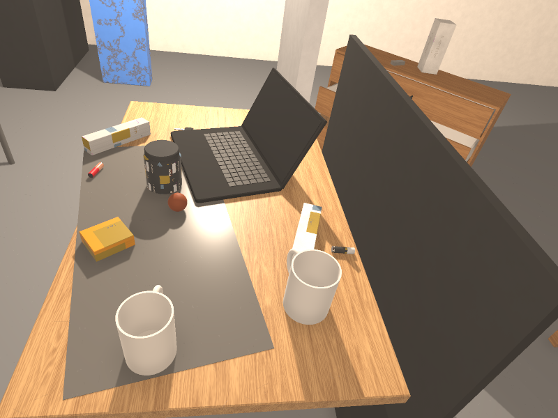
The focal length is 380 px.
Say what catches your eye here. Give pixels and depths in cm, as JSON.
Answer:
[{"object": "box", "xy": [307, 228], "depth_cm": 81.7}, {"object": "mug", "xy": [146, 322], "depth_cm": 60.7}, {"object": "battery", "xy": [342, 250], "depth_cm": 81.9}]

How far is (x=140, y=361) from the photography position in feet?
1.785

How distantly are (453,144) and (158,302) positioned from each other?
1.415 metres

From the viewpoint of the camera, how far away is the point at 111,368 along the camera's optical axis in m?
0.573

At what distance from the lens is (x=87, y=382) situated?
0.553 metres

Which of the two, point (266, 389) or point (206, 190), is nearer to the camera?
point (266, 389)

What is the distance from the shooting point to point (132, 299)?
555mm

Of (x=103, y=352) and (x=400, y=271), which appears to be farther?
(x=400, y=271)

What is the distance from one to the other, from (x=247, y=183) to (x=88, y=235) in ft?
1.262

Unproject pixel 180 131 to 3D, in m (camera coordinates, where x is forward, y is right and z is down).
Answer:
(1.110, -0.291, -0.229)

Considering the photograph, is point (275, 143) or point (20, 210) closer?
point (275, 143)

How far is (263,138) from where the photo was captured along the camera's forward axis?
1070mm

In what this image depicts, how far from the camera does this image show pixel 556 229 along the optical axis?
7.069ft

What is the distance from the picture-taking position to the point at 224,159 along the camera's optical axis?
102.6 centimetres

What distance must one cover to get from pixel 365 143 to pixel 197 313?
0.648 m

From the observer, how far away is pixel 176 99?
2769mm

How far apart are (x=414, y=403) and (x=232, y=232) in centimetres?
50.9

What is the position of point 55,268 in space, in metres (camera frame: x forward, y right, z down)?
(1.500, -0.892, 0.238)
